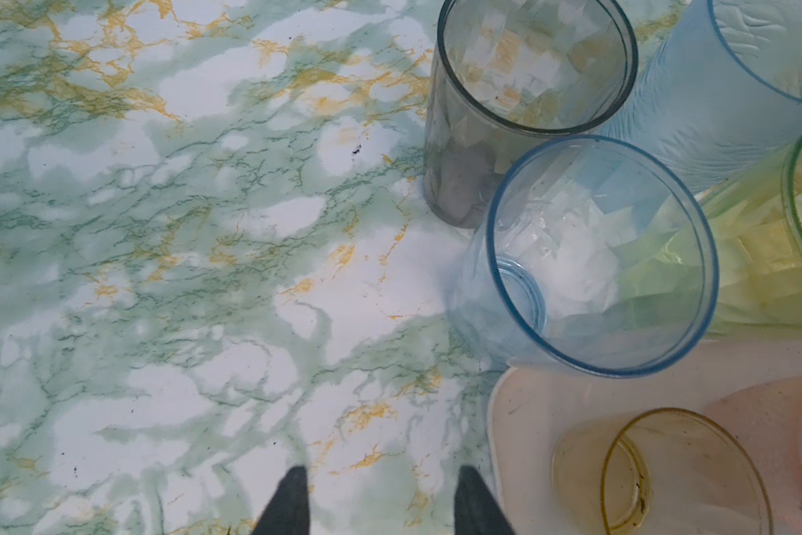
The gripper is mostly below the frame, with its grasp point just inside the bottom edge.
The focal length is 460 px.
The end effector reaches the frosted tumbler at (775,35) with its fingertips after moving 8.1 in to the right, 2.4 in up and 7.4 in forward.
